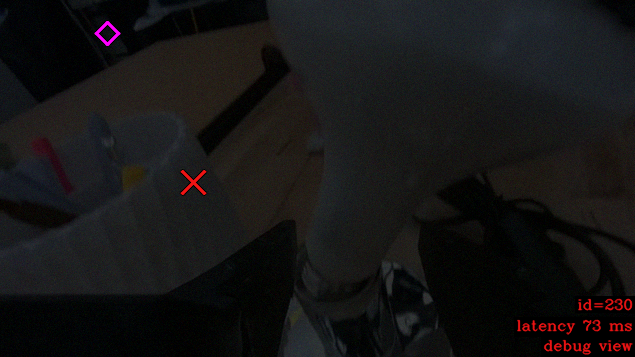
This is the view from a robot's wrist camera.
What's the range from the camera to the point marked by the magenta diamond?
3153 mm

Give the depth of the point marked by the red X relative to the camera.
164 mm

